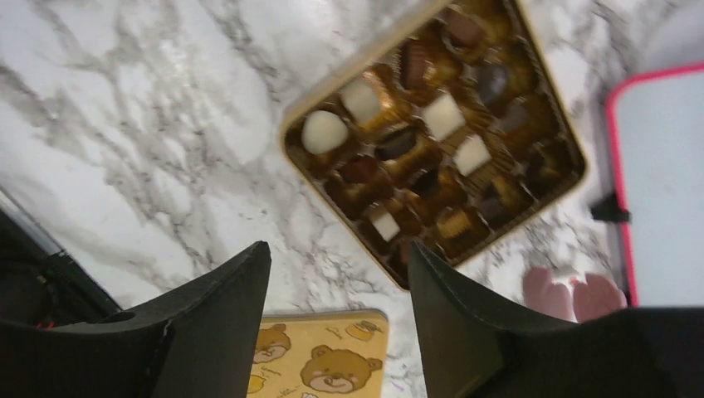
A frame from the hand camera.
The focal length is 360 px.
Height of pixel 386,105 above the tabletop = 0.033m.
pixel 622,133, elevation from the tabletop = 0.028m.
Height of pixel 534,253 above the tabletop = 0.000m.
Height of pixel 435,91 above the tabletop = 0.026m.
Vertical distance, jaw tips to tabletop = 0.167m.
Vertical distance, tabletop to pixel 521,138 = 0.040m.
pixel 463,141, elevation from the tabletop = 0.029m.
